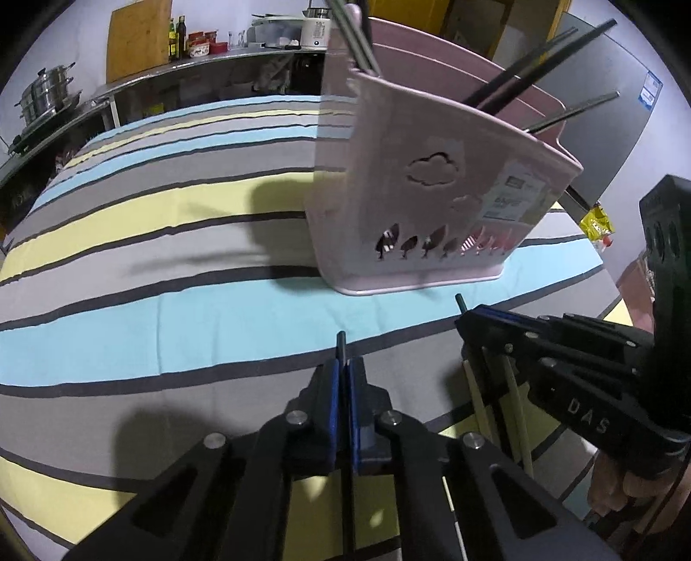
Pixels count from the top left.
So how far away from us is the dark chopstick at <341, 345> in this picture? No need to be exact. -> Roughly 0.13 m.
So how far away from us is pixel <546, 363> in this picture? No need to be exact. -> Roughly 0.08 m.
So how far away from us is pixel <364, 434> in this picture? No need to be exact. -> Roughly 0.07 m.
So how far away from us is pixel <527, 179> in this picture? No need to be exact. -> Roughly 0.10 m.
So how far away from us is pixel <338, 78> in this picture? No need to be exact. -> Roughly 0.08 m.
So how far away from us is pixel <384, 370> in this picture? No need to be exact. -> Roughly 0.13 m.
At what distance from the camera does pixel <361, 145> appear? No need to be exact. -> Roughly 0.08 m.
